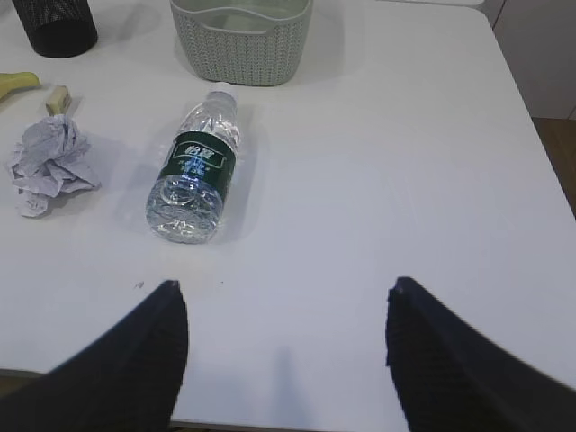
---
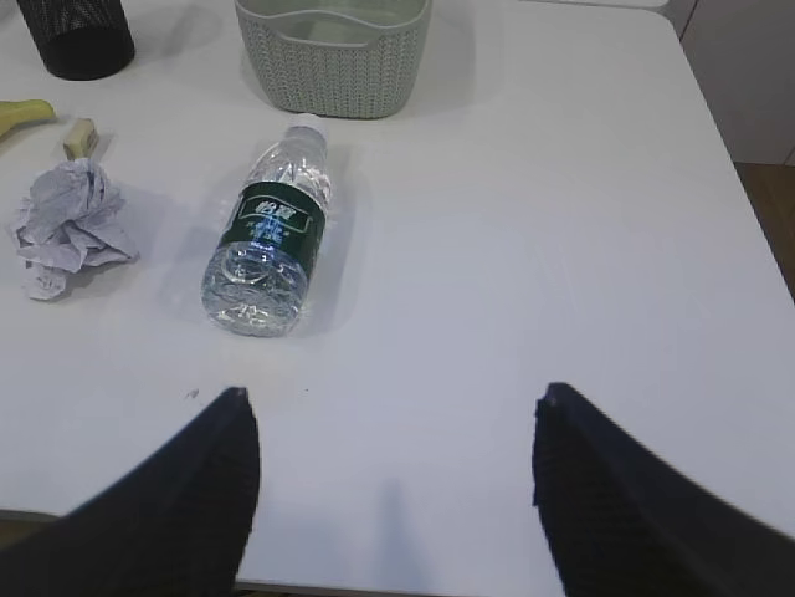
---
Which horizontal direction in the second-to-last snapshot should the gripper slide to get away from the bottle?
right
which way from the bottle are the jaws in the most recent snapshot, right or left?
right
